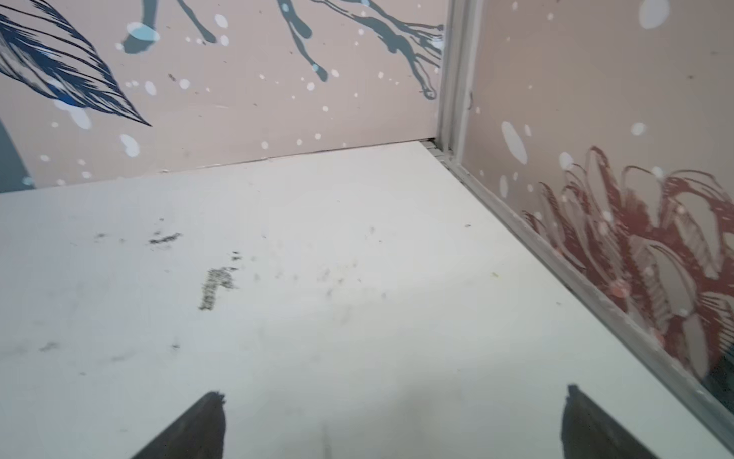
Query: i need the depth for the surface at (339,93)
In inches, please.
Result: Roughly 20 inches.
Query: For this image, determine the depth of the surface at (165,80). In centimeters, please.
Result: Close to 44 centimeters.
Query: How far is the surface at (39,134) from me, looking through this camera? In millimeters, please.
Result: Depth: 436 millimeters.
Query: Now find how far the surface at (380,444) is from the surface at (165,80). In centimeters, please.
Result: I'd say 46 centimeters.
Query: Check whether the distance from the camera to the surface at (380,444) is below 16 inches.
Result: yes
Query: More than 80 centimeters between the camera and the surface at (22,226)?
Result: no
